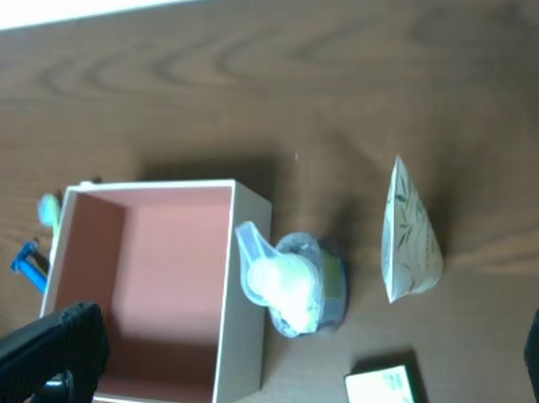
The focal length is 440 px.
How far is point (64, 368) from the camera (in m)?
0.085
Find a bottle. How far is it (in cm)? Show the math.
Location: (293, 273)
Edges: (288, 235), (299, 334)
Size in pixels = sqrt((299 - 288)^2 + (334 - 235)^2) = 100 px
Physical size ≈ 7.7 cm
Depth = focal length * physical size / size in pixels = 440 * 7.7 / 100 = 33.9 cm
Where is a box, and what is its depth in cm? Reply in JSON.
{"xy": [145, 248], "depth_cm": 50.5}
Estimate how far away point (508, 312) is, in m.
0.384
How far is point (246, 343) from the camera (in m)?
0.392
